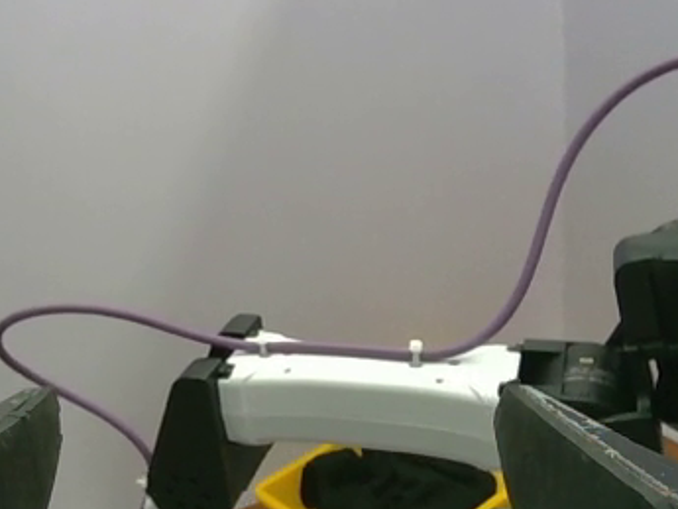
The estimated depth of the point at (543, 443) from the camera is 12.4 cm.
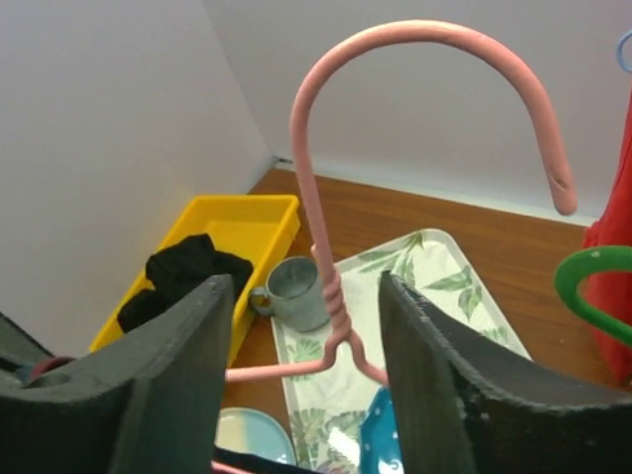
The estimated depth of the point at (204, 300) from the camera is 11.8 cm.
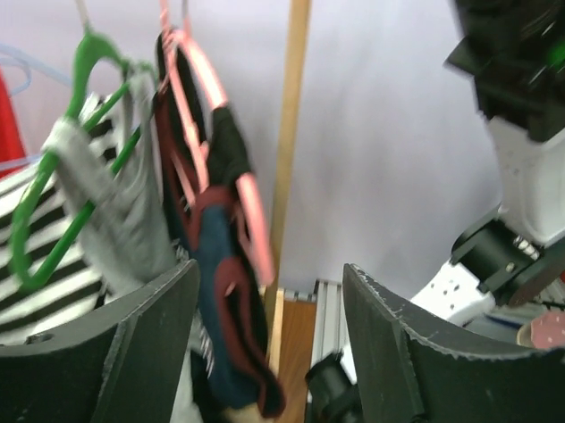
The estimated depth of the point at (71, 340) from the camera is 7.1 cm.
